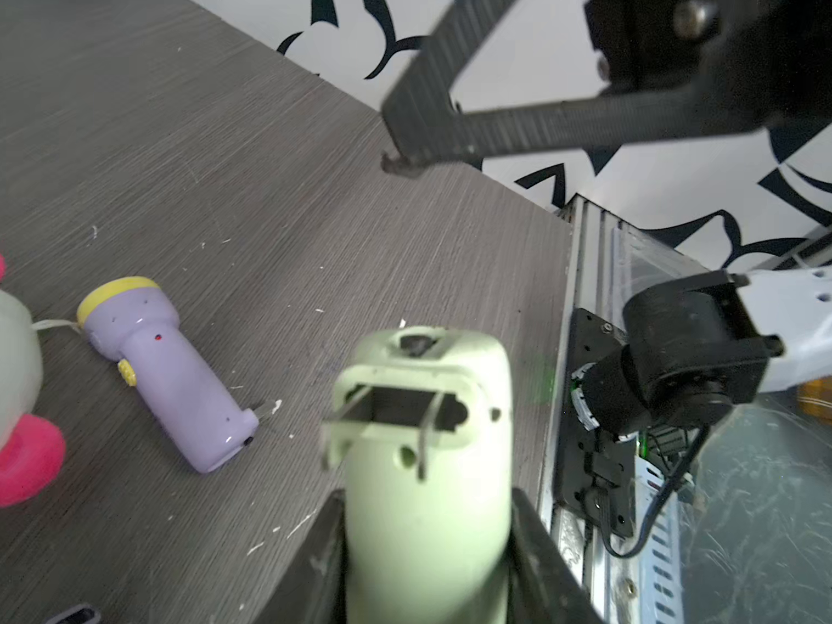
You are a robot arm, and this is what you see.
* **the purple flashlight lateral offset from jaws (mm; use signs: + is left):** 148
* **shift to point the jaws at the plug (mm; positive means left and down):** [0, -41]
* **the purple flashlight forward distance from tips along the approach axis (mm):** 114
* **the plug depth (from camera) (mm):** 61
